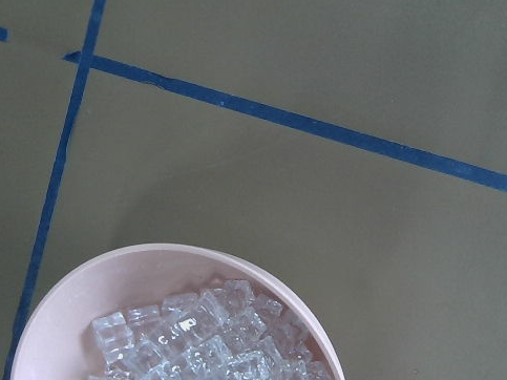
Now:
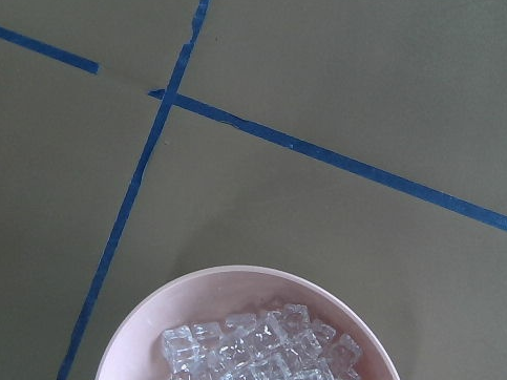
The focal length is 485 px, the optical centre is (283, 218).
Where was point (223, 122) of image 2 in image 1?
[145, 83]
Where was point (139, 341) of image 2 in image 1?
[62, 334]
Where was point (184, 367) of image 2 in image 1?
[120, 357]
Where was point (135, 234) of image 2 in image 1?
[66, 216]
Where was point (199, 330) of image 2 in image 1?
[136, 315]
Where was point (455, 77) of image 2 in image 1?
[397, 5]
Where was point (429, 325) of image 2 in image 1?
[387, 292]
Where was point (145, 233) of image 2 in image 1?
[76, 214]
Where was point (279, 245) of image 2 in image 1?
[218, 215]
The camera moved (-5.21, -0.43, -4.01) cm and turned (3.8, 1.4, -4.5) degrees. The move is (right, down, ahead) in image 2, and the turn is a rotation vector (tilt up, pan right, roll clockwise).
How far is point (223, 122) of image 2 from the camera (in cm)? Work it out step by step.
Match in image 1: (145, 83)
Lens distortion: small
With the camera's turn undone = (145, 83) rotated by (-3.8, -1.4, 4.5) degrees = (144, 106)
Shift in x = 144 - 223 = -79 px
Pixels from centre = 144 - 283 = -139 px
Depth = (focal length * move right - pixels from centre * move ahead) / shift = (485 * (-5.21) - (-139) * (-4.01)) / (-79) = (-2526.85 - 557.39) / (-79) = -3084.24 / (-79) = 39.0 cm
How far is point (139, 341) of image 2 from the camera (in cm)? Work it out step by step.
Match in image 1: (62, 334)
Lens distortion: small
With the camera's turn undone = (62, 334) rotated by (-3.8, -1.4, 4.5) degrees = (34, 351)
Shift in x = 34 - 139 = -105 px
Pixels from centre = 34 - 283 = -249 px
Depth = (focal length * move right - pixels from centre * move ahead) / shift = (485 * (-5.21) - (-249) * (-4.01)) / (-105) = (-2526.85 - 998.49) / (-105) = -3525.34 / (-105) = 33.6 cm
